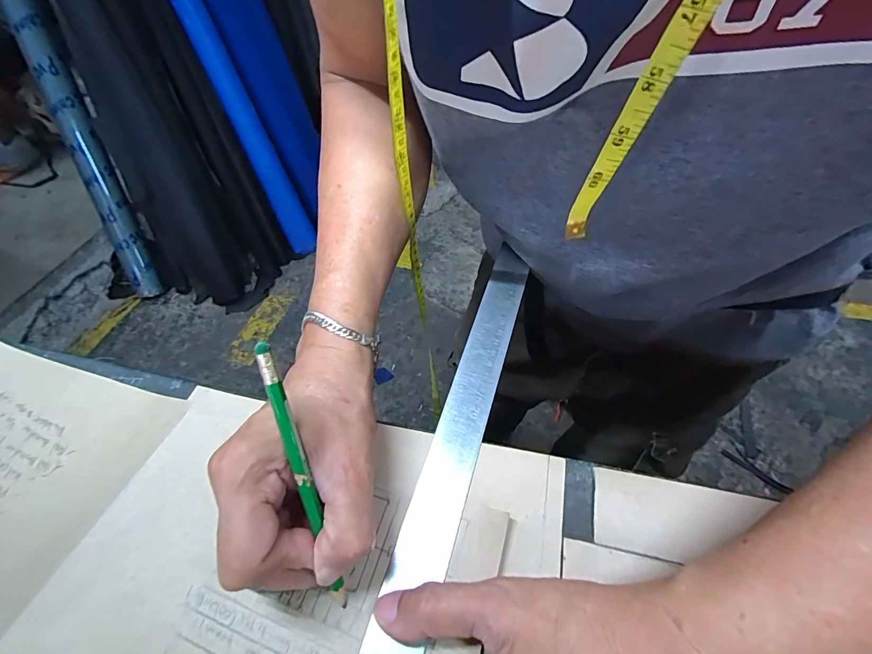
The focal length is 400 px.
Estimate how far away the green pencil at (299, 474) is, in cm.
18.8
